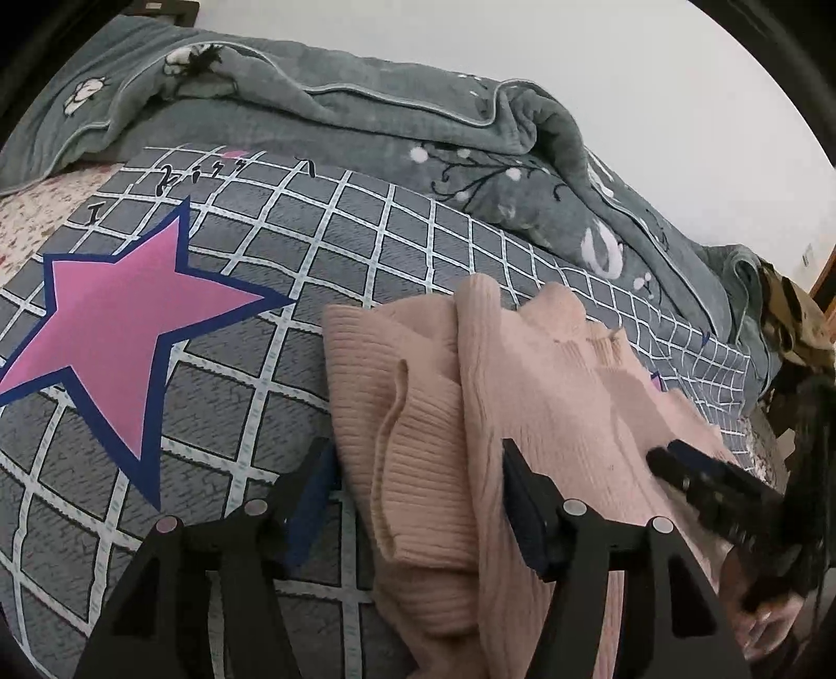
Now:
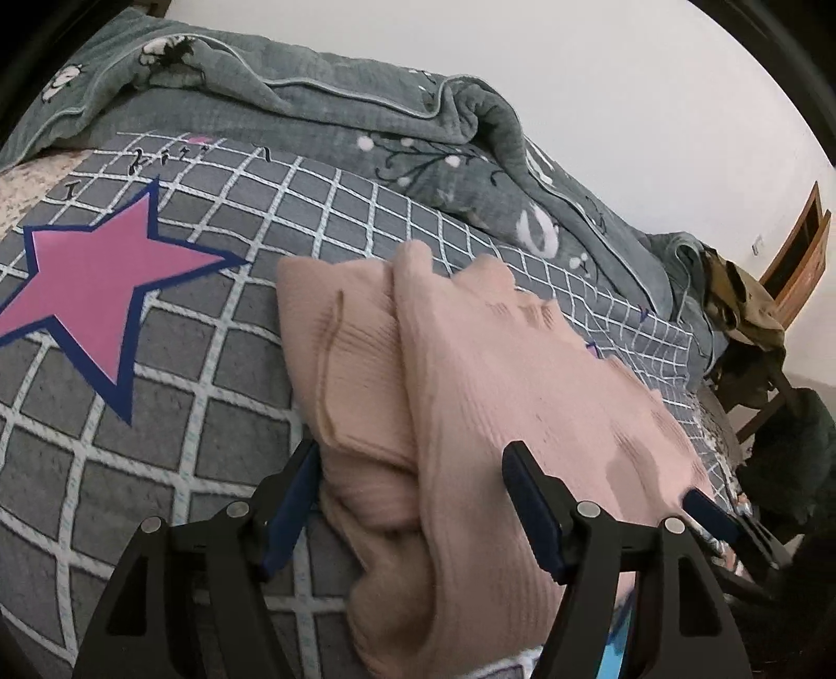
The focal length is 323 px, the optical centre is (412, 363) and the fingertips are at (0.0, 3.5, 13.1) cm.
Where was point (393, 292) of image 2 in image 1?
[456, 335]
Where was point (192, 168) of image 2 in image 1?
[226, 186]
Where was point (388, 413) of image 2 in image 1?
[451, 508]
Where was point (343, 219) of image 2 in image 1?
[399, 243]
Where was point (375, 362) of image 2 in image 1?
[438, 446]
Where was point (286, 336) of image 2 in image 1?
[335, 405]
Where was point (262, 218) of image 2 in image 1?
[307, 244]
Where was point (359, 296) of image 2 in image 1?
[426, 358]
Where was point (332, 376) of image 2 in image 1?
[390, 471]
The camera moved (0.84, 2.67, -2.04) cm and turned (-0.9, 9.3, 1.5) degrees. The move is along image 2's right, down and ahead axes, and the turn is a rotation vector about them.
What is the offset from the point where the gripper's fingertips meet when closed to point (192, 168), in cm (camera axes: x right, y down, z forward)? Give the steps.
Same point in image 1: (226, 186)
Lens distortion: too large to triangulate
Estimated depth ≈ 17.4 cm
Right of the camera ≈ -17.4 cm
Down from the camera ≈ -15.4 cm
From the fingertips = (right, down, depth) − fingertips = (-17.4, -15.4, 17.4) − (0.0, 3.5, 13.1) = (-17.4, -18.9, 4.3) cm
If I closed now, would that point be between the fingertips? no
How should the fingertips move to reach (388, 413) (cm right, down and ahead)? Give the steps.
Same point in image 1: (451, 508)
Lens distortion: too large to triangulate
Estimated depth ≈ 11.2 cm
Right of the camera = (x − centre x) × depth ÷ focal length = (388 − 412) × 11.2 ÷ 323 = -0.8 cm
Down from the camera = (y − centre y) × depth ÷ focal length = (413 − 363) × 11.2 ÷ 323 = 1.7 cm
From the fingertips = (right, down, depth) − fingertips = (-0.8, 1.7, 11.2) − (0.0, 3.5, 13.1) = (-0.8, -1.8, -1.9) cm
If I closed now, would that point be between the fingertips? no
